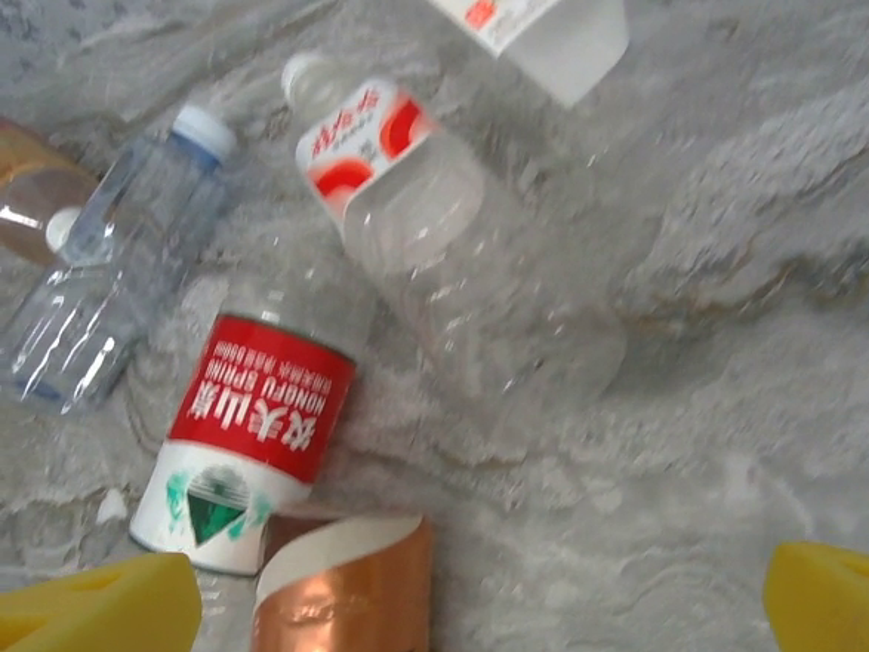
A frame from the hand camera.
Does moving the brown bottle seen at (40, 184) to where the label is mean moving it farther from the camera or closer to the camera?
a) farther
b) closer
b
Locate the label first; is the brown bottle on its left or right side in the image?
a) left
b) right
a
